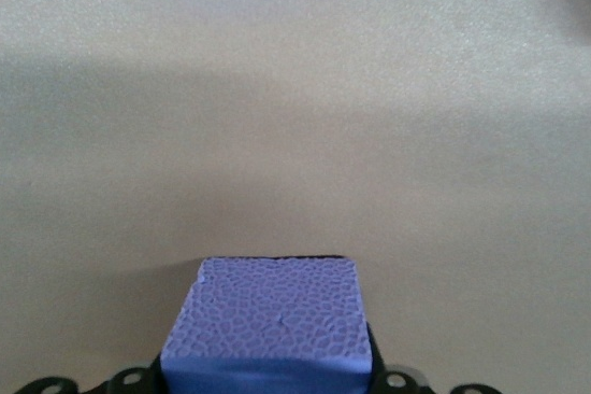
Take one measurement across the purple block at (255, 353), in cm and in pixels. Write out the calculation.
Physical span ≈ 5.9 cm
Opposite edges: (161, 353), (371, 353)
Apparent span = 371 - 161 = 210 px
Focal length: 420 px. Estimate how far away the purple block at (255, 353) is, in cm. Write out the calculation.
Depth = focal length × physical span / apparent span = 420 × 5.9 / 210 = 11.8 cm
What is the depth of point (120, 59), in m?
0.142
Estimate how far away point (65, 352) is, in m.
0.174
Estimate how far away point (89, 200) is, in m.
0.155
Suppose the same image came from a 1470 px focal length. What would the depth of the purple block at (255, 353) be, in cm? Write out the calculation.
Depth = focal length × physical span / apparent span = 1470 × 5.9 / 210 = 41.3 cm
